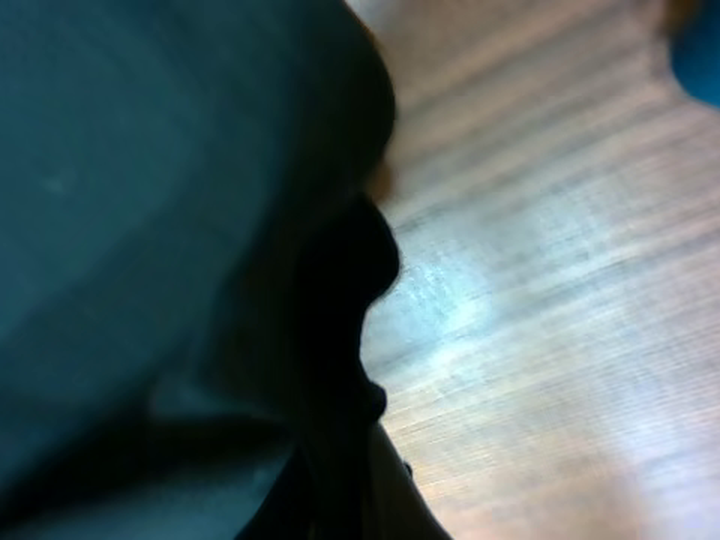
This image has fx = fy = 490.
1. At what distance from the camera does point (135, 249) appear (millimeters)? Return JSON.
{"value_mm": 123}
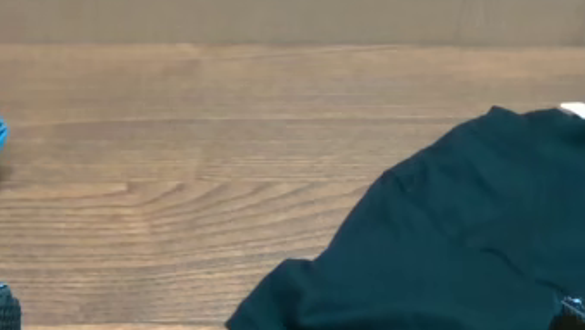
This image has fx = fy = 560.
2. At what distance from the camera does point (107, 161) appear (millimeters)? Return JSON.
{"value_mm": 421}
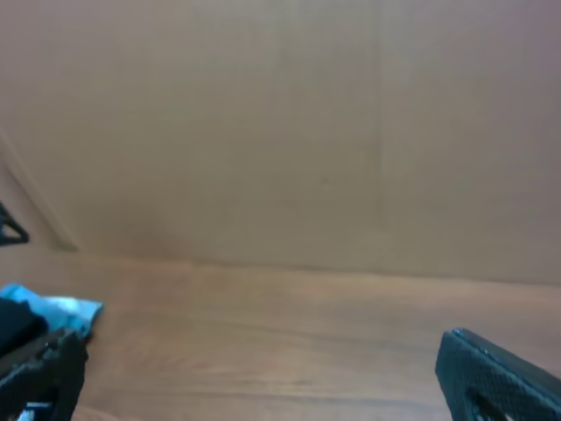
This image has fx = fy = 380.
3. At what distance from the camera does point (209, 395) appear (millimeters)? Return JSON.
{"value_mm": 637}
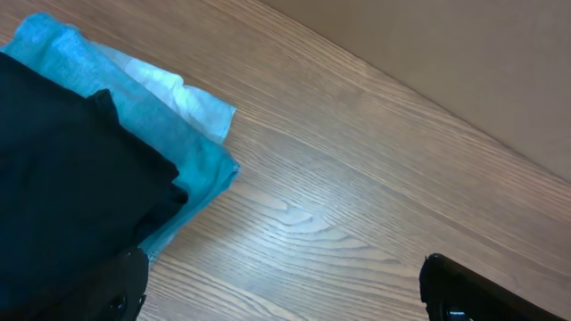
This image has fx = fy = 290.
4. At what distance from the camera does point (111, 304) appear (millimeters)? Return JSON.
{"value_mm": 79}
